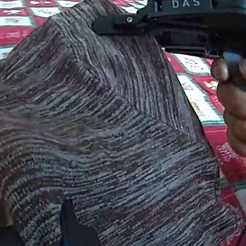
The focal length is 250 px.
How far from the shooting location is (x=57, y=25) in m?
0.21

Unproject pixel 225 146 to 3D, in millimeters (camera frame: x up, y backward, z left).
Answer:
(-29, -327, -148)

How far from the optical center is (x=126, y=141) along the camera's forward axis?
18.3 cm

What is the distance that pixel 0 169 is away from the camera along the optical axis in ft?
0.34

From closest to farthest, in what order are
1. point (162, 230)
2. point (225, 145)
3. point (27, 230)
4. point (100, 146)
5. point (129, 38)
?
point (27, 230) → point (162, 230) → point (100, 146) → point (129, 38) → point (225, 145)

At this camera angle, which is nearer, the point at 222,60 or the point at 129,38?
the point at 222,60

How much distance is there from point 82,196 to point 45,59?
118 millimetres

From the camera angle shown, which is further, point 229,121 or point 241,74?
point 229,121

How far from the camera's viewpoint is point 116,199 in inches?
5.90

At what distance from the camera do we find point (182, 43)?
8.98 inches

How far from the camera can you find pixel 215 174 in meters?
0.20

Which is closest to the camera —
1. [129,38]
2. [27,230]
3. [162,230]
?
[27,230]

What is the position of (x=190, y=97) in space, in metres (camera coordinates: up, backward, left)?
(0.043, -0.405, -0.117)

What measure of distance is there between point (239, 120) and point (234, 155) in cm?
15.7

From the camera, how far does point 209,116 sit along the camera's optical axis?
376 millimetres

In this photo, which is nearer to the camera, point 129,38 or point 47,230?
point 47,230

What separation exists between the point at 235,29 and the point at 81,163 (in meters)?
0.14

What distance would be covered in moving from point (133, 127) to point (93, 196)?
69 millimetres

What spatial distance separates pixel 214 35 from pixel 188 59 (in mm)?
374

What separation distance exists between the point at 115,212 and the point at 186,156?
0.08 m

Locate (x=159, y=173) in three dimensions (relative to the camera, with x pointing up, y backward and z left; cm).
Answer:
(-3.6, -17.6, -2.8)

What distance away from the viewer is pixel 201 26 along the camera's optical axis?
0.561ft

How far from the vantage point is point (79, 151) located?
160 millimetres
